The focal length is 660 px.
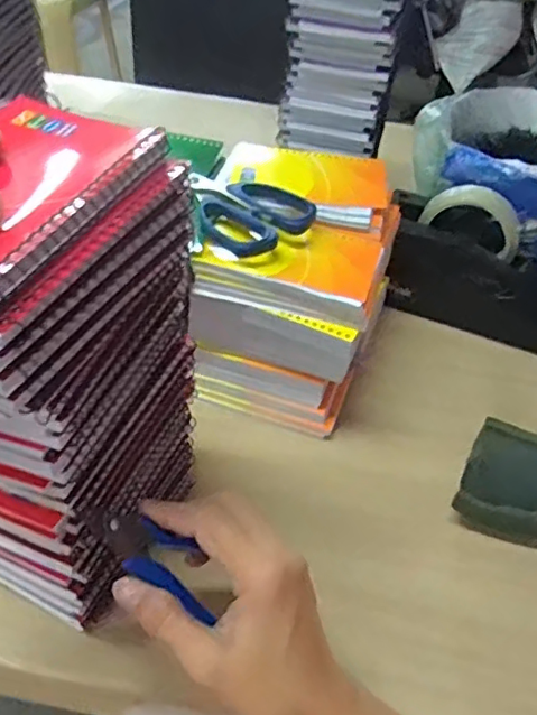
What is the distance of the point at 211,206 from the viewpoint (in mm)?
504

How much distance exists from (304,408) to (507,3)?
8.262 feet

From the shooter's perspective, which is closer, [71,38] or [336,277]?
[336,277]

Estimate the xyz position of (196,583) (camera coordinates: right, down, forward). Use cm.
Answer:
(-4.0, 12.6, 37.4)

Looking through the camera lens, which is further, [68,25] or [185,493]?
[68,25]

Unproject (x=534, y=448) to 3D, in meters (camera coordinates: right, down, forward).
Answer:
(0.208, 0.071, 0.524)

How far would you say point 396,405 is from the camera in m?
0.60

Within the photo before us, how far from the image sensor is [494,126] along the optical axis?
78.4 cm

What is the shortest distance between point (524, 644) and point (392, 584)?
9.2 centimetres

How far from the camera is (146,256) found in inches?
11.33

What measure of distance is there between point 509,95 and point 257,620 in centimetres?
73.3

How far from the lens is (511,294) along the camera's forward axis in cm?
61.7

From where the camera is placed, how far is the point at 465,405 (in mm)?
601

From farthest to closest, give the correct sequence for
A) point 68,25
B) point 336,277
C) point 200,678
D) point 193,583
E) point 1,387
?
point 68,25
point 336,277
point 193,583
point 200,678
point 1,387

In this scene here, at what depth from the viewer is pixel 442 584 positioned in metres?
0.47

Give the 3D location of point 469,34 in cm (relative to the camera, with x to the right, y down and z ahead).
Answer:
(70.3, -113.3, 228.4)

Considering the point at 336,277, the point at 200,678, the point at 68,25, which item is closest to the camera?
the point at 200,678

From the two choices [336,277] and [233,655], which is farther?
[336,277]

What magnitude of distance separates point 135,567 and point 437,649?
0.22 meters

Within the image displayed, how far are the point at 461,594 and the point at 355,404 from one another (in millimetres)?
180

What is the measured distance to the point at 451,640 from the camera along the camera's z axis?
44.2 cm

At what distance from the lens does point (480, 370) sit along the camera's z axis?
2.067ft
